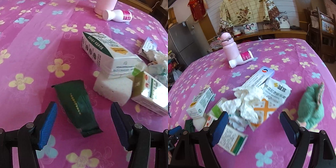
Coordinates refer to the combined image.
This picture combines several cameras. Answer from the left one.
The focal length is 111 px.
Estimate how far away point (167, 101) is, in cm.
16.7
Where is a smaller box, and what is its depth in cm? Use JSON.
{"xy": [153, 95], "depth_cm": 16.3}
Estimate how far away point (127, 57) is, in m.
0.14
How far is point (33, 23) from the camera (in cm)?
26.0
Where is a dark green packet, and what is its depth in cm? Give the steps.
Location: (78, 104)
Opposite edges: (65, 113), (90, 103)
Size in the image = √((90 - 65)² + (113 - 103)²) = 27 px
Physical size ≈ 3.5 cm
Depth = focal length × physical size / size in the image = 111 × 3.5 / 27 = 14.4 cm
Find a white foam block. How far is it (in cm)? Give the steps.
Location: (112, 88)
Opposite edges: (107, 99), (118, 77)
Size in the image = √((118 - 107)² + (99 - 77)²) = 25 px
Physical size ≈ 3.8 cm
Depth = focal length × physical size / size in the image = 111 × 3.8 / 25 = 16.9 cm
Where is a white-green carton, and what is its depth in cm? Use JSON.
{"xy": [106, 52], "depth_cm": 14.9}
